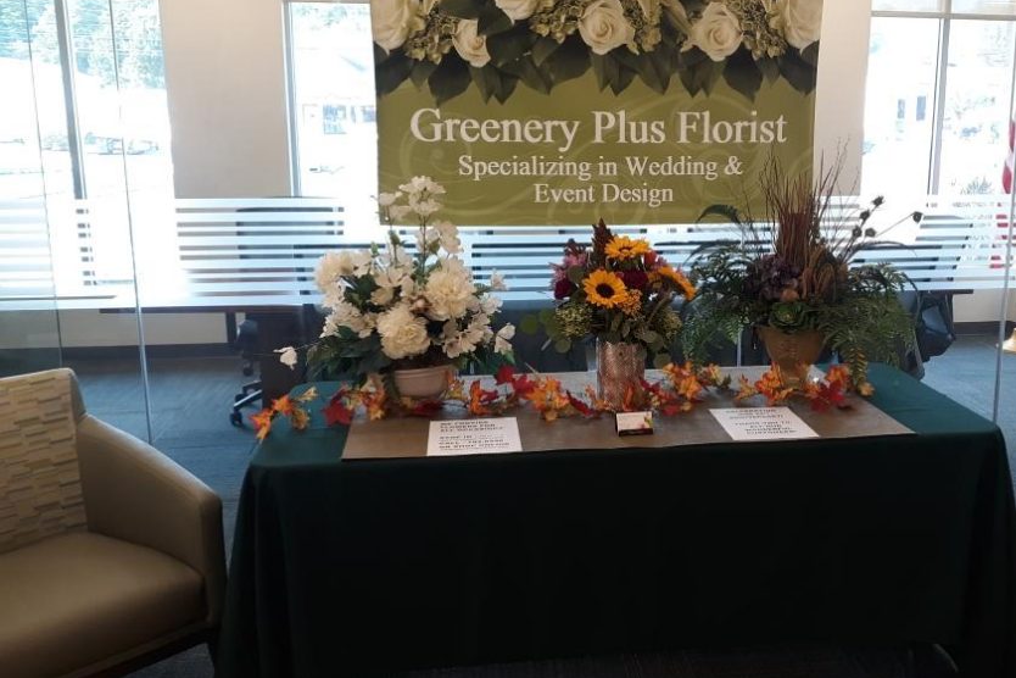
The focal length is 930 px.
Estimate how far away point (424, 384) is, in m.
2.457
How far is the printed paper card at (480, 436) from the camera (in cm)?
232.7
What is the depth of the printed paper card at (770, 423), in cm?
243.5
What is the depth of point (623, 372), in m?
2.500
